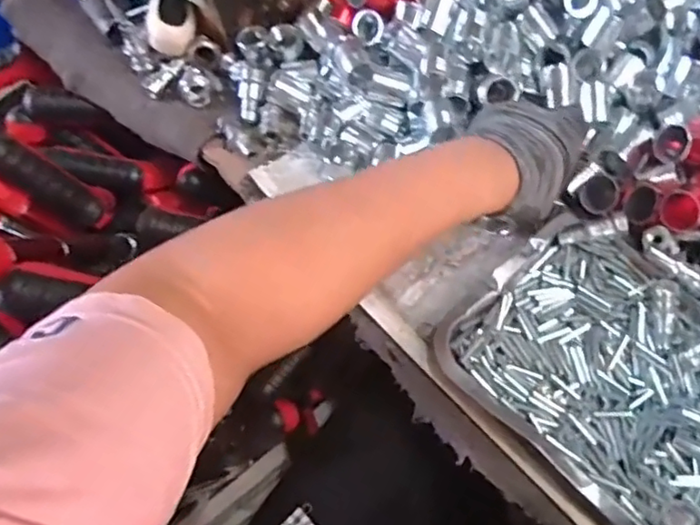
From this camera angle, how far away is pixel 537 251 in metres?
0.443

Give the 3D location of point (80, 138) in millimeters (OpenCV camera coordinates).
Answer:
(-295, -137, 715)

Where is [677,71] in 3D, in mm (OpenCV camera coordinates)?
(281, -164, 474)

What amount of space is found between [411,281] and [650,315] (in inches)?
7.30

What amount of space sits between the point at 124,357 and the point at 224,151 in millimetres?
328

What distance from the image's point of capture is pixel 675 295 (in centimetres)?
40.1

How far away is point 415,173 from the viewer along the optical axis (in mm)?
355

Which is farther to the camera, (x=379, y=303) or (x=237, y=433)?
(x=237, y=433)

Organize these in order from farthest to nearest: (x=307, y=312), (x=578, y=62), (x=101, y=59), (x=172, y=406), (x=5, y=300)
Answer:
(x=101, y=59), (x=578, y=62), (x=5, y=300), (x=307, y=312), (x=172, y=406)

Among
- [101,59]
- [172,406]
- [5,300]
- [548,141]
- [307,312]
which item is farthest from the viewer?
[101,59]

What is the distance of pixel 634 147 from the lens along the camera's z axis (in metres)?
0.459

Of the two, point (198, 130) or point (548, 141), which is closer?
point (548, 141)

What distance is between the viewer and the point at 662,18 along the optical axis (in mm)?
479

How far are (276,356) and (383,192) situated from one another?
12.2 centimetres

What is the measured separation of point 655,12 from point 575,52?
0.237 ft

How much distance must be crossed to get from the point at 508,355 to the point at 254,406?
1.183ft

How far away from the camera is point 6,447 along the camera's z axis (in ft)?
0.711

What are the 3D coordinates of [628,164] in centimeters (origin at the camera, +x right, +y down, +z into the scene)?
(23.1, -8.1, 46.1)

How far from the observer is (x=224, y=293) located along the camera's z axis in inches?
13.24

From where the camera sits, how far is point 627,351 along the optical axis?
0.403 m

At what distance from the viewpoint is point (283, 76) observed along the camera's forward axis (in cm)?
57.1

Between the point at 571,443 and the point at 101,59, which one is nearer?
the point at 571,443

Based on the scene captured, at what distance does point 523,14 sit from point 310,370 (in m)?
0.392
